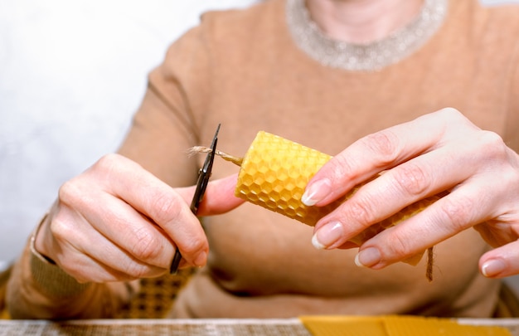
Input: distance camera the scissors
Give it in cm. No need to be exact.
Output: 67
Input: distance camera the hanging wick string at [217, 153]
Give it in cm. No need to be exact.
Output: 65
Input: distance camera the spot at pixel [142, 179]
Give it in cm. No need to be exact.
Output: 71
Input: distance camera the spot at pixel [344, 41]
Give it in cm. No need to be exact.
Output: 97
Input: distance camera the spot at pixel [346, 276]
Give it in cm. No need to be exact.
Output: 89
